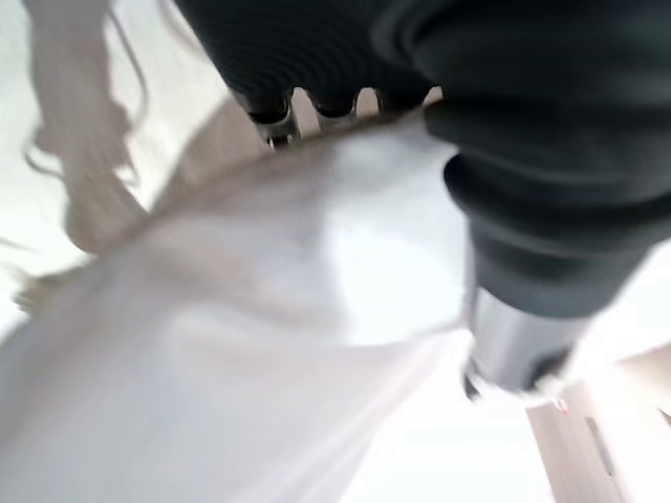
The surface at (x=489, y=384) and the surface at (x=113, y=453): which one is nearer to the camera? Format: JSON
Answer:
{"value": "surface at (x=489, y=384)"}
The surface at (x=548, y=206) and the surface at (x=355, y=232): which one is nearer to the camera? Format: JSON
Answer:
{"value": "surface at (x=548, y=206)"}
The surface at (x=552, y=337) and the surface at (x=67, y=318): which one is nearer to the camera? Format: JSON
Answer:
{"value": "surface at (x=552, y=337)"}
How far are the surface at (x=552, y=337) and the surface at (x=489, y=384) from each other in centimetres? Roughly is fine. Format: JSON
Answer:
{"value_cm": 3}
